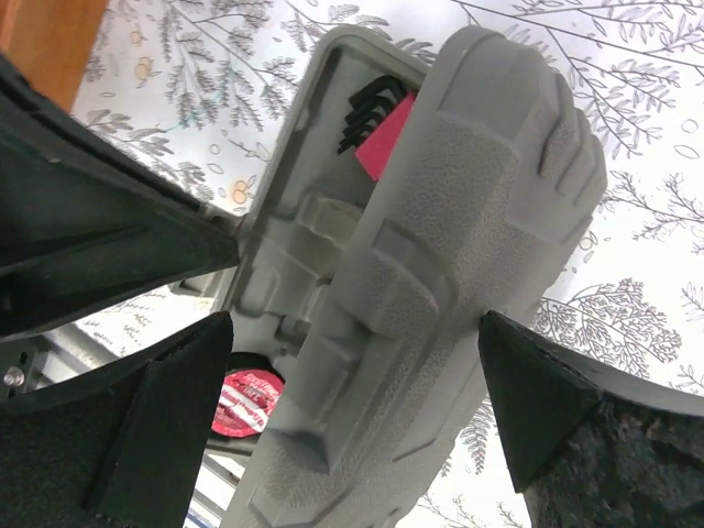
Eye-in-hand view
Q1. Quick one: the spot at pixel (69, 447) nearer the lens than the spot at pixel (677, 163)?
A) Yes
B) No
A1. A

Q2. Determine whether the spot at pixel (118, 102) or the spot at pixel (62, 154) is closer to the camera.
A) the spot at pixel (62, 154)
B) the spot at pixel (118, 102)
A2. A

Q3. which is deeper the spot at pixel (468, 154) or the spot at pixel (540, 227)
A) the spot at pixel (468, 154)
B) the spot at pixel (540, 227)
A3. B

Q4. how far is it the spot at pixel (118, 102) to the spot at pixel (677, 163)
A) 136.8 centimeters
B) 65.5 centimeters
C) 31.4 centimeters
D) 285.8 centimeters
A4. C

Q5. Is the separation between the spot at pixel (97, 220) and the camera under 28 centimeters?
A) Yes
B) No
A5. A

